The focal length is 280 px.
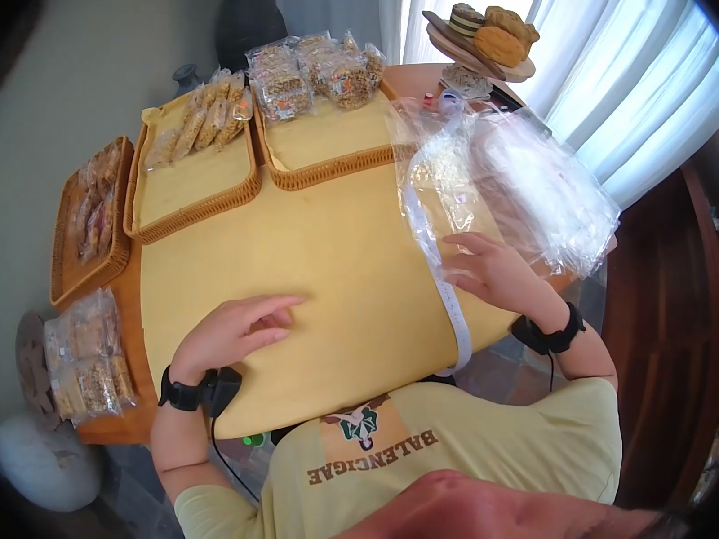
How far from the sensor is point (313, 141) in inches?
16.32

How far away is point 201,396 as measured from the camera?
9.73 inches

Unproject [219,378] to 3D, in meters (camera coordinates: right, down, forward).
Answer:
(-0.154, 0.120, 0.258)

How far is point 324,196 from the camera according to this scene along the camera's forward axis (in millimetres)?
403

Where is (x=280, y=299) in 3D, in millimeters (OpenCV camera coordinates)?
(-82, 31, 280)

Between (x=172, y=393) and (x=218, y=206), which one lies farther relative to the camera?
(x=218, y=206)

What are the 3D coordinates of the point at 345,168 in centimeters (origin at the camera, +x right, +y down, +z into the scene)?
(-2.1, -14.8, 38.5)

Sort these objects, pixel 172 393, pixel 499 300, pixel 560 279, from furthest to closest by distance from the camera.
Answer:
pixel 560 279 → pixel 499 300 → pixel 172 393

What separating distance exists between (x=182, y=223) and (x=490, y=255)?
1.417 feet

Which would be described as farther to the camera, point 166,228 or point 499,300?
point 166,228

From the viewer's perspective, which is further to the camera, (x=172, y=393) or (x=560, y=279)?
(x=560, y=279)

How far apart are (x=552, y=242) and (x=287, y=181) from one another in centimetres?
43.0

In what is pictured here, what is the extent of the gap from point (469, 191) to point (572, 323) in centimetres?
25.1

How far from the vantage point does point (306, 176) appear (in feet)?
1.214

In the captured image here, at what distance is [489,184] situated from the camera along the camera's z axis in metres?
0.401

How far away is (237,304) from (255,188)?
0.200m

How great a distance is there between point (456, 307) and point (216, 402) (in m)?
0.320

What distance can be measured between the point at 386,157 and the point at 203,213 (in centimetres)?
28.9

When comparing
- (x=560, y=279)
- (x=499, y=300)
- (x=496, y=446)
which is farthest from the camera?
(x=560, y=279)

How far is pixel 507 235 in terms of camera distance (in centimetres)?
37.6

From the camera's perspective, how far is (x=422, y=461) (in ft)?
0.635

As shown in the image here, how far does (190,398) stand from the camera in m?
0.227

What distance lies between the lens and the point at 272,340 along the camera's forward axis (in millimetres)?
274
